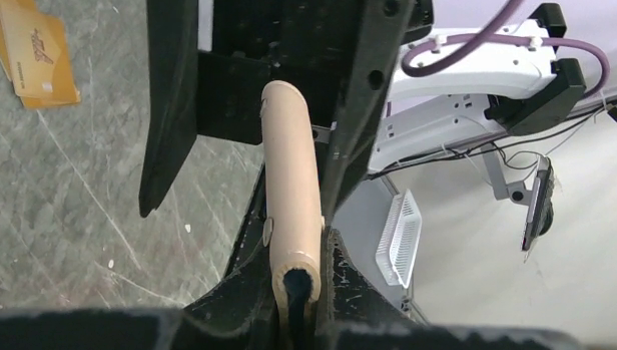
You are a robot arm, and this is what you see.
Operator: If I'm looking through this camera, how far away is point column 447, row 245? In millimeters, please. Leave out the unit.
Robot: 1593
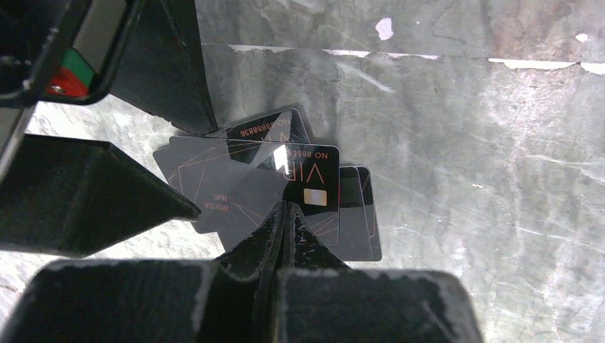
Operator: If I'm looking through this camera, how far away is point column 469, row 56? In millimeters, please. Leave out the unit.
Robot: 107
